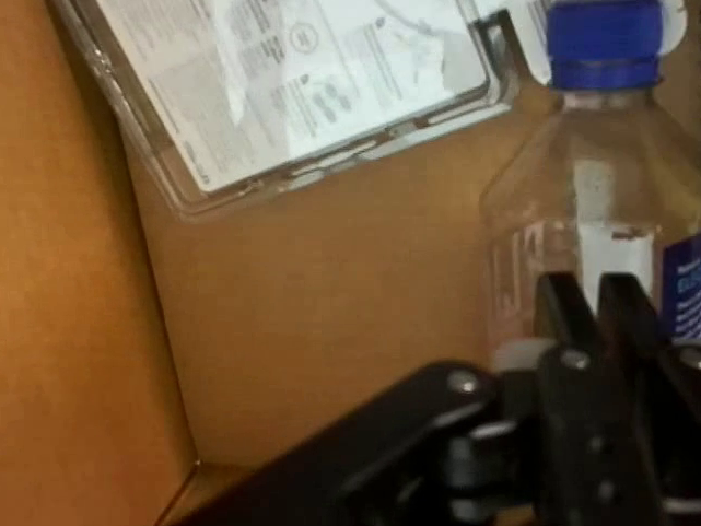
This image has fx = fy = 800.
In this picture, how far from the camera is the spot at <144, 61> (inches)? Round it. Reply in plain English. The depth of the spot at <144, 61> is 10 inches.
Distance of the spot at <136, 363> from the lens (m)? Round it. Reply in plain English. Seen from the camera, the spot at <136, 363> lies at a depth of 0.31 meters.
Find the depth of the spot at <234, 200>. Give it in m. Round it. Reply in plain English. The range from the camera to the spot at <234, 200> is 0.27 meters.
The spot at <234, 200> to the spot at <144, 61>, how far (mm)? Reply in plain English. In the real scene, the spot at <234, 200> and the spot at <144, 61> are separated by 51 millimeters, point to point.
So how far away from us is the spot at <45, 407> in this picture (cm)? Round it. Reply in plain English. Relative to the camera, the spot at <45, 407> sits at a depth of 26 centimeters.
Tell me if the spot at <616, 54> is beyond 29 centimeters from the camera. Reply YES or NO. NO
